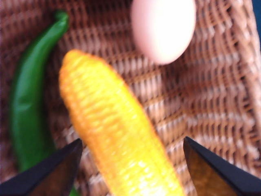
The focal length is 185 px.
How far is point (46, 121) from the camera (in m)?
0.13
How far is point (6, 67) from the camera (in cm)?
13.5
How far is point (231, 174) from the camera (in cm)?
7.7
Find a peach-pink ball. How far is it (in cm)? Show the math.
Position in the image: (163, 28)
Opposite edges: (133, 32), (193, 32)
Apparent size = 193 − 133 = 60 px
True size ≈ 4.2 cm
Depth = focal length × true size ÷ apparent size = 185 × 4.2 ÷ 60 = 12.9 cm
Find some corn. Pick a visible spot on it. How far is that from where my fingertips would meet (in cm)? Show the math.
Where the fingertips would meet: pixel (135, 142), depth ≈ 12.3 cm
Corn: pixel (118, 135), depth ≈ 11.2 cm
Forward = object depth − fingertip depth = 11.2 − 12.3 = -1.1 cm
Right of the fingertips ≈ -1.0 cm
Down from the fingertips ≈ -0.7 cm
Distance = √(forward² + right² + down²) = √((-1.1)² + (-1.0)² + (-0.7)²) = 1.6 cm
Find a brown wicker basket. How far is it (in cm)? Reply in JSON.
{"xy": [212, 106], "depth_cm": 14.4}
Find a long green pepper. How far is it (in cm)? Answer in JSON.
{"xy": [28, 102], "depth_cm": 11.7}
